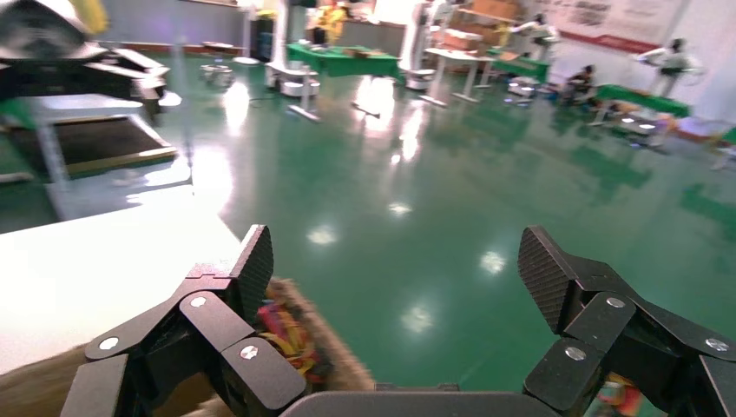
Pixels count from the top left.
Operator: Depth reading at point <449, 223>? Tell me briefly.
Robot: It's roughly 2.59 m from the lens.
Operator: Report the depth value at point <17, 202>. Tell me briefly.
Robot: I'd estimate 1.96 m.
Operator: For this image, determine the depth of point <613, 112>. Tell me briefly.
Robot: Somewhere near 6.22 m.
Operator: Point <292, 77> — depth? Tell me briefly.
Robot: About 4.51 m.
Operator: is point <328, 137> more distant from the lens than point <406, 226>
Yes or no?
Robot: Yes.
Operator: What's the camera's distance to point <430, 263>? Tell me briefly.
Robot: 2.19 m from the camera.
Operator: Point <613, 112> and point <406, 226>: distance? Tell me briefly.
Robot: It comes to 5.60 m.
Operator: Distance, point <292, 77> to point <17, 202>? Tell me briefly.
Robot: Estimated: 3.12 m.
